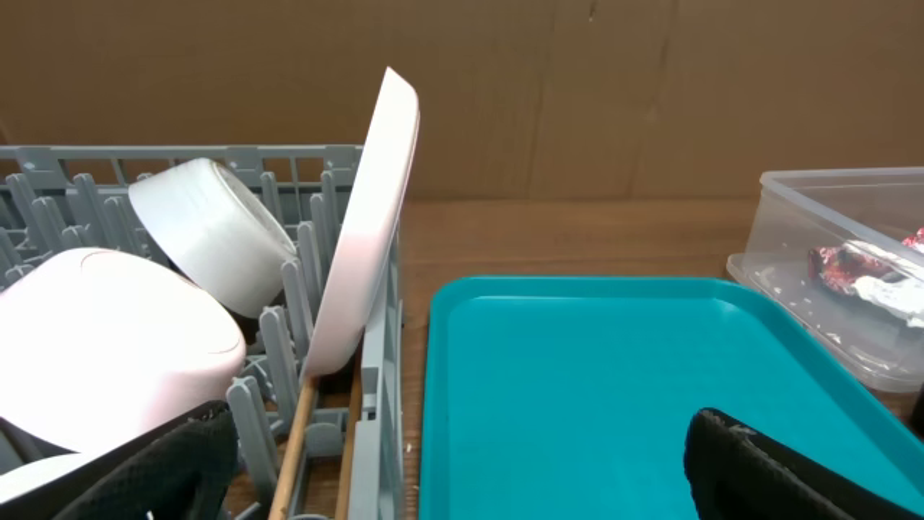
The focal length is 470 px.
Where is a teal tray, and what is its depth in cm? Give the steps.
Pixel: (607, 390)
Opposite edges: (425, 397), (874, 397)
Apparent size = 874 - 425 = 449 px
Physical size ~ 30.6 cm
Depth = focal length * physical size / apparent size = 470 * 30.6 / 449 = 32.0 cm
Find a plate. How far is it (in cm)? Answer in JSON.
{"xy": [367, 217], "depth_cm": 19.2}
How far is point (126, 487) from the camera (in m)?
0.065
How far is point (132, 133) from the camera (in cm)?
53.4
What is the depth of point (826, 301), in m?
0.386
